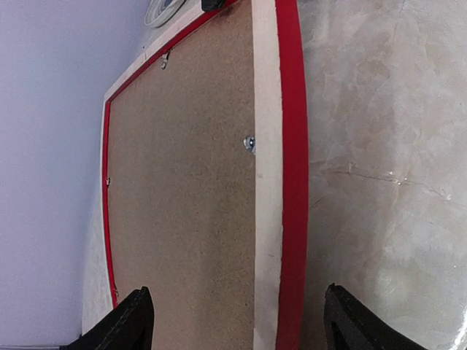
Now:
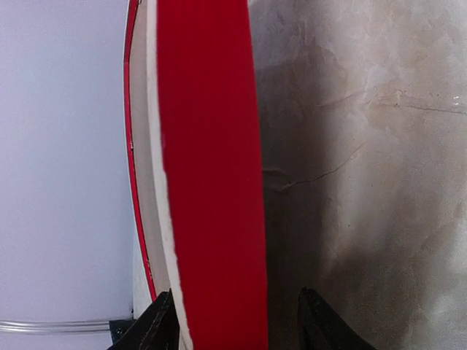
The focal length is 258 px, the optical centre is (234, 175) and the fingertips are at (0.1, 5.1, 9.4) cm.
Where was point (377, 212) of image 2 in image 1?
[331, 243]
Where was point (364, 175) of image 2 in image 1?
[322, 219]
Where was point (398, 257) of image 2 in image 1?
[346, 272]
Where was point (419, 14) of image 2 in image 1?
[373, 109]
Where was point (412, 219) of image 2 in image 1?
[356, 248]
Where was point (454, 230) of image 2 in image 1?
[384, 254]
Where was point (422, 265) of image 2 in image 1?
[364, 277]
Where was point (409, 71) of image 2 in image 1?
[359, 150]
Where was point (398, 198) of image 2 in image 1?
[346, 234]
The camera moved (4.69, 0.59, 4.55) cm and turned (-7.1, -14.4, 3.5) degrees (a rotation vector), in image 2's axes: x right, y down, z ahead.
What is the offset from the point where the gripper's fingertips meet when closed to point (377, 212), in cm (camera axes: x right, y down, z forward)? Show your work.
Same point in image 1: (331, 243)
Lens distortion: too large to triangulate
Depth ≈ 11.7 cm
Right of the camera ≈ 7.3 cm
Down from the camera ≈ 1.9 cm
From the fingertips = (right, down, depth) - fingertips = (7.3, 1.9, 11.7) - (0.1, 5.1, 9.4) = (7.2, -3.2, 2.3) cm
Is that point where the fingertips would close? no
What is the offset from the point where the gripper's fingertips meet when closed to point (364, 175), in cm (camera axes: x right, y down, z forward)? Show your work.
Same point in image 1: (322, 219)
Lens distortion: too large to triangulate
Depth ≈ 12.6 cm
Right of the camera ≈ 7.0 cm
Down from the camera ≈ 0.0 cm
From the fingertips = (right, down, depth) - fingertips = (7.0, 0.0, 12.6) - (0.1, 5.1, 9.4) = (6.9, -5.1, 3.2) cm
Is that point where the fingertips would close? no
